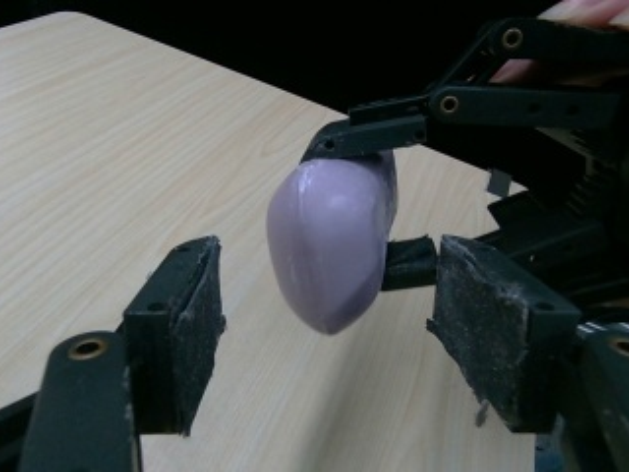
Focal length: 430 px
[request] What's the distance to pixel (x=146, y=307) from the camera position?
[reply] I'd say 6.8 centimeters.
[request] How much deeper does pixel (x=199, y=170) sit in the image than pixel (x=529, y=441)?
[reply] Just about 11.0 centimeters.
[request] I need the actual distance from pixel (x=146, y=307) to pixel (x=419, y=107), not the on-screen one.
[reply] Close to 10.1 centimeters.
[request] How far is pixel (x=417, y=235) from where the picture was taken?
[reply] The camera is 35.8 centimeters from pixel (x=417, y=235).
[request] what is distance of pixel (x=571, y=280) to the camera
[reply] It's 14.3 centimeters away.
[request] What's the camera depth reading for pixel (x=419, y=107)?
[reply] I'd say 13.1 centimeters.
